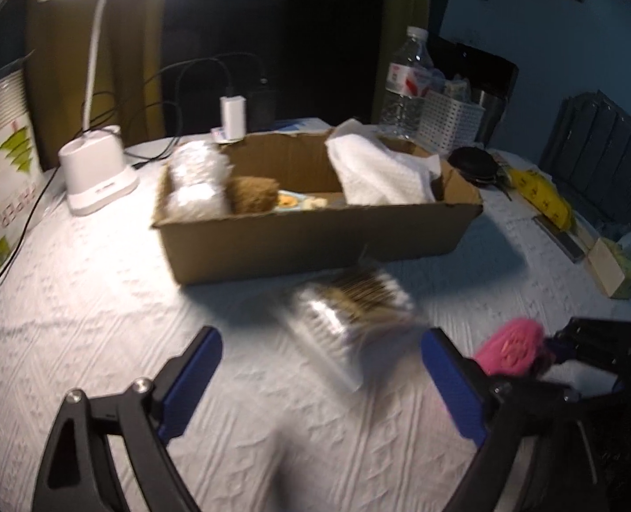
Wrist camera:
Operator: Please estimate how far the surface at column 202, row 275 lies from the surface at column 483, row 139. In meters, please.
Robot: Estimated: 0.608 meters.
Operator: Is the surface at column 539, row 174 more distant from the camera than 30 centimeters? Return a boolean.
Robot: true
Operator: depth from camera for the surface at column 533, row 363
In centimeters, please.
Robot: 10.3 centimeters from the camera.
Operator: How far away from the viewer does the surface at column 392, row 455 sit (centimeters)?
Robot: It's 11.9 centimeters away.
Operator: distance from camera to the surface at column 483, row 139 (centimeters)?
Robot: 47.8 centimeters, roughly.
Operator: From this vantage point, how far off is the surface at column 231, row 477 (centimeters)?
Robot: The surface at column 231, row 477 sits about 10.1 centimeters away.
